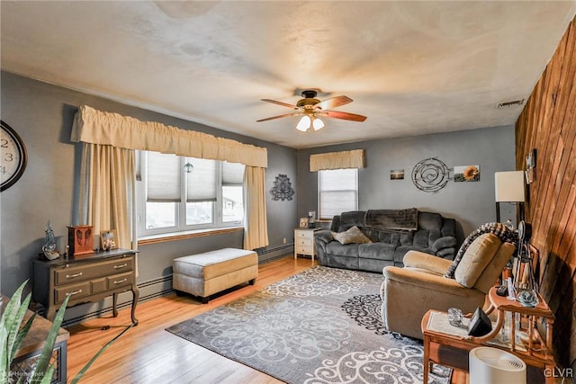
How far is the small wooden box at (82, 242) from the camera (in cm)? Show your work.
Edges: (80, 225), (80, 255)
Actual size ≈ 29.6 cm
Apparent size = 255 - 225 = 30 px
Focal length ≈ 290 px
Distance = focal length * actual size / apparent size = 290 * 29.6 / 30 = 286.1 cm
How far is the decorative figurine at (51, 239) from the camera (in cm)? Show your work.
Edges: (48, 222), (57, 258)
Actual size ≈ 36.0 cm
Apparent size = sqrt((57 - 48)^2 + (258 - 222)^2) = 37 px
Distance = focal length * actual size / apparent size = 290 * 36.0 / 37 = 282.2 cm
